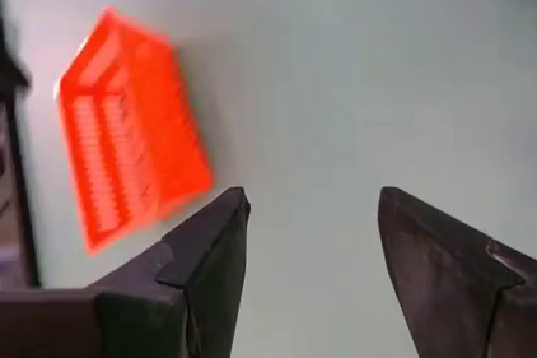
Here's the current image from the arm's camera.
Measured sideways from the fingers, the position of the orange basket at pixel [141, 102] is 10.0cm left.
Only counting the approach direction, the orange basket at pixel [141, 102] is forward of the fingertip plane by 17.1cm.
